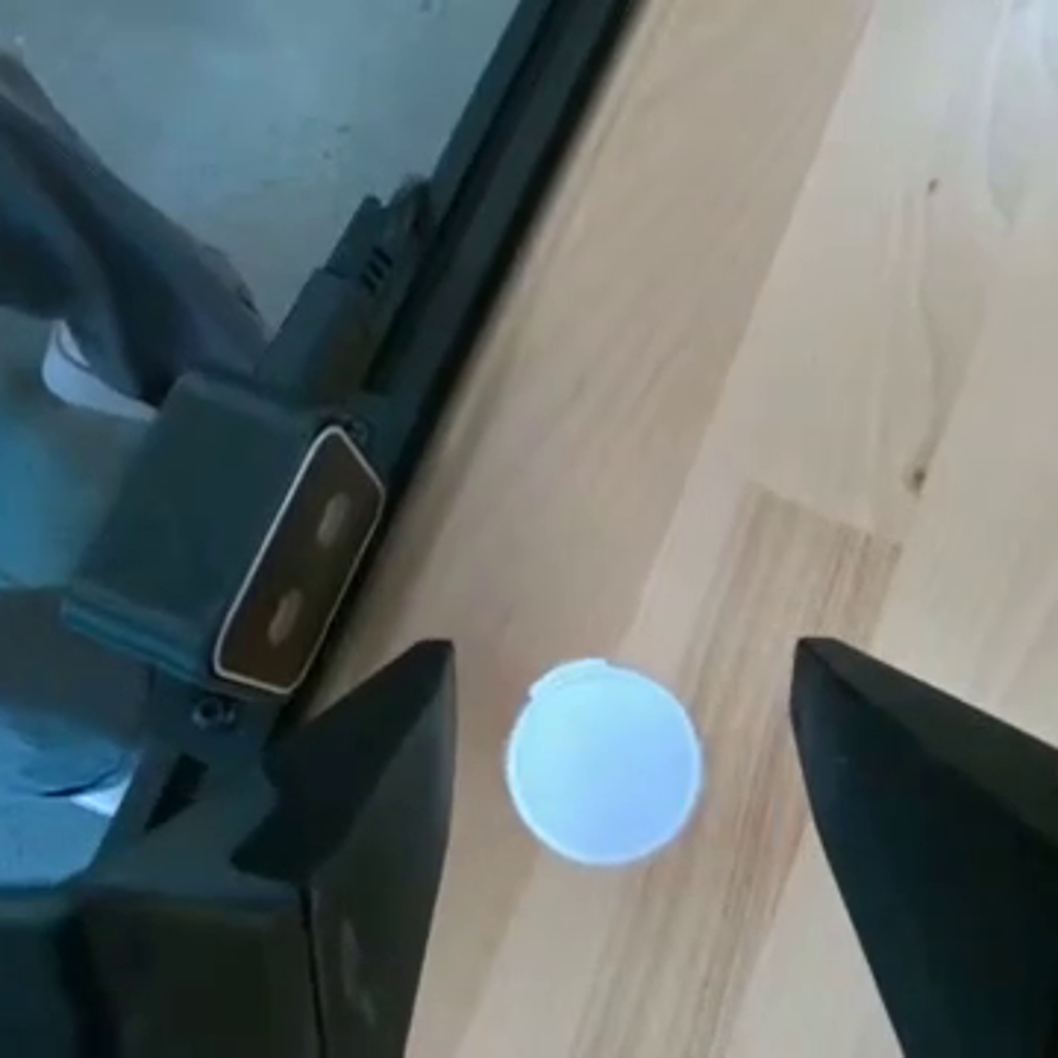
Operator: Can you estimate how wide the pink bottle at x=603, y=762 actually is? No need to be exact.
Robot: 3 centimeters
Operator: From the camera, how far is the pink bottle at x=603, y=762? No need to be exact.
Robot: 13 centimeters
